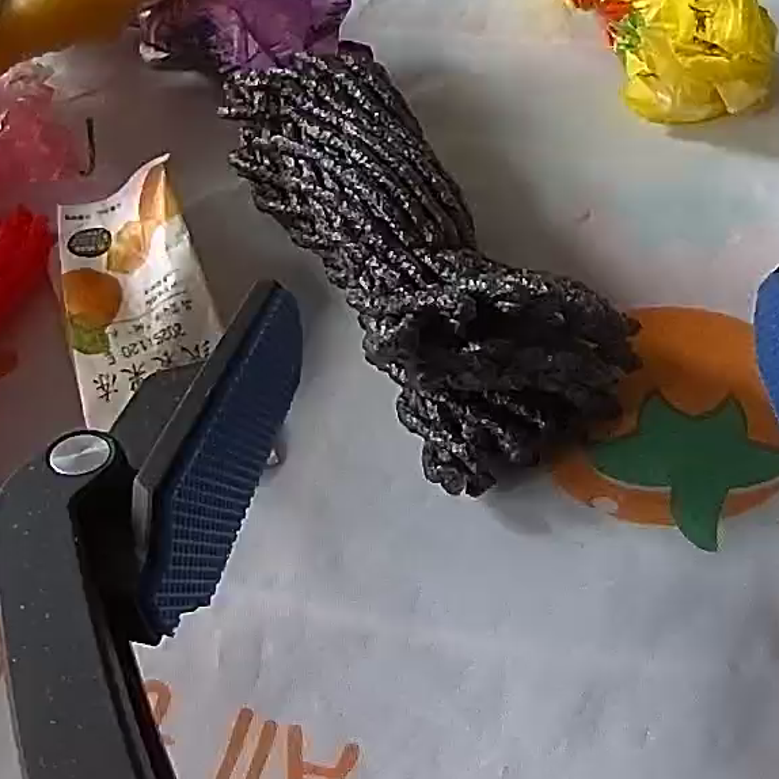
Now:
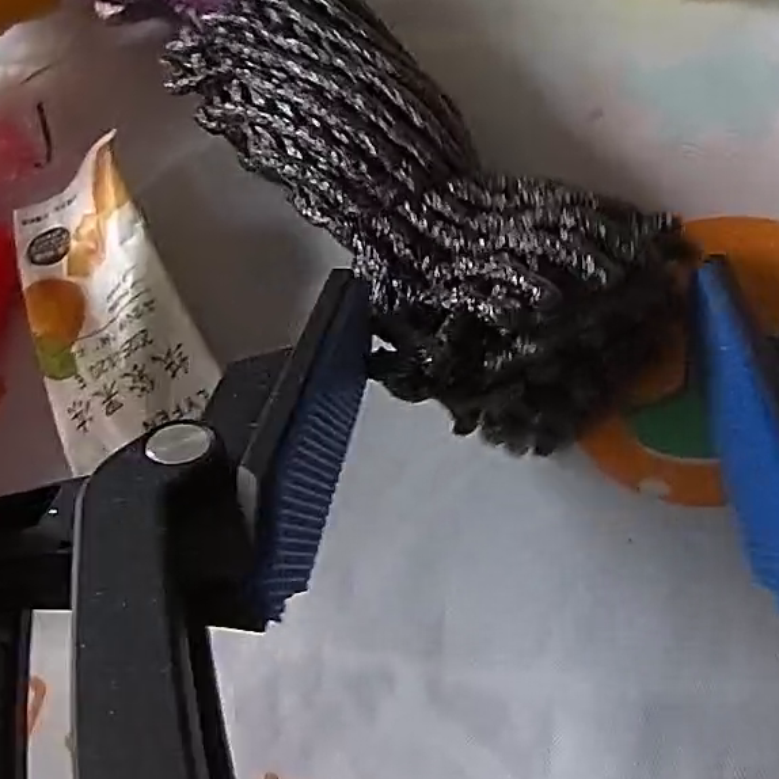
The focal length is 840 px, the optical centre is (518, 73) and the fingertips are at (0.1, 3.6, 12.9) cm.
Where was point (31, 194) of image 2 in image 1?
[75, 196]
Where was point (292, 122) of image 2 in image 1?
[317, 183]
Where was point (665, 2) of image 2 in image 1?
[654, 136]
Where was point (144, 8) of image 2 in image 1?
[188, 60]
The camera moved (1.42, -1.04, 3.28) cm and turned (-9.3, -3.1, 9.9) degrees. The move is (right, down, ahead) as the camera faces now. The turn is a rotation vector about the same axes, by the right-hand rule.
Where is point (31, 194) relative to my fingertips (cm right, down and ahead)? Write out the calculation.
Same point in image 1: (75, 196)
Lens distortion: too large to triangulate
Depth by eye ≈ 17.6 cm
Right of the camera ≈ -11.7 cm
Down from the camera ≈ 2.9 cm
From the fingertips = (right, down, depth) - fingertips = (-11.7, 2.9, 17.6) - (0.1, 3.6, 12.9) = (-11.8, -0.7, 4.7) cm
Between the fingers? no
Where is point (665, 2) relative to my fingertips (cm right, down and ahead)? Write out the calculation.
Same point in image 1: (654, 136)
Lens distortion: small
With the camera's turn undone = (654, 136) rotated by (9.3, 3.1, -9.9) degrees = (699, -29)
Shift in x = 699 - 665 = 34 px
Pixels from centre = 699 - 518 = 181 px
Depth = (focal length · move right - pixels from centre · move ahead) / shift = (840 · 1.42 - 181 · 3.28) / 34 = (1192.8 - 593.68) / 34 = 599.12 / 34 = 17.6 cm
Right of the camera = (x - centre x) · depth / focal length = (665 - 518) · 17.6 / 840 = 3.1 cm
Down from the camera = (y - centre y) · depth / focal length = (2 - 73) · 17.6 / 840 = -1.5 cm
From the fingertips = (right, down, depth) - fingertips = (3.1, -1.5, 17.6) - (0.1, 3.6, 12.9) = (3.0, -5.1, 4.7) cm
Between the fingers? no
